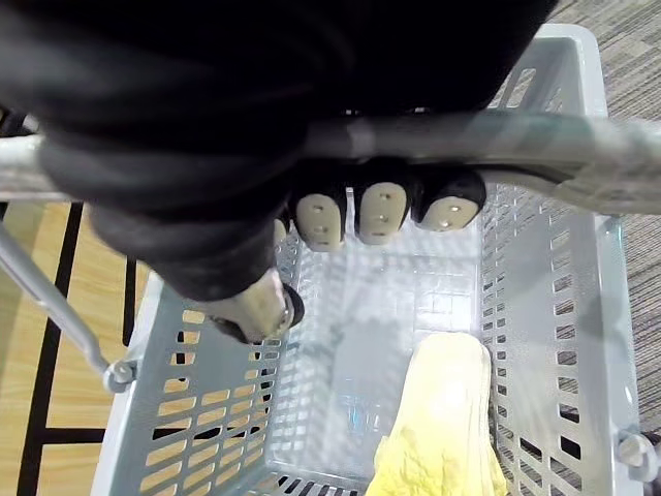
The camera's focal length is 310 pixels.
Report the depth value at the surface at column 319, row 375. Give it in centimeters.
33.1 centimeters
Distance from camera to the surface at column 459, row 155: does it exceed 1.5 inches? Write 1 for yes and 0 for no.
1
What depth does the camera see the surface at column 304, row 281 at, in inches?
14.3 inches
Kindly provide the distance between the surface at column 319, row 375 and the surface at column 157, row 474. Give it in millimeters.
174 millimeters
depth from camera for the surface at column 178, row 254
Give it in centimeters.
6.0 centimeters
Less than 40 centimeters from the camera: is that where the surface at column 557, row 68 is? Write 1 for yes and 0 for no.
1
